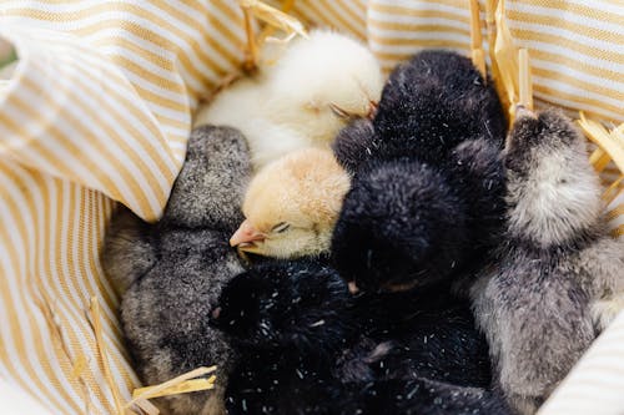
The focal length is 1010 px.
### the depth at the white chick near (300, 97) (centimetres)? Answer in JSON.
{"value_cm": 32.5}

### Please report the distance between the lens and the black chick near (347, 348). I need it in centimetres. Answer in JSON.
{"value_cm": 28.2}

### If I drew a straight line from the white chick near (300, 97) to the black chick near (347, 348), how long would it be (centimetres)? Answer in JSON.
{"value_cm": 8.7}

